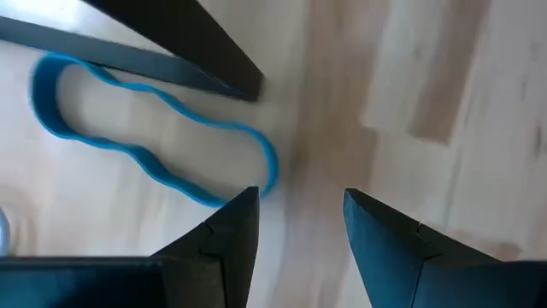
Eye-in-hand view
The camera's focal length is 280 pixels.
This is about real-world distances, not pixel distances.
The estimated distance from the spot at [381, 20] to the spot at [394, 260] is 5 in.
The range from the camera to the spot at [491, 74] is 5 in.
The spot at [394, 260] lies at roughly 3 in from the camera.
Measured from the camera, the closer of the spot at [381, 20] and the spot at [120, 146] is the spot at [381, 20].
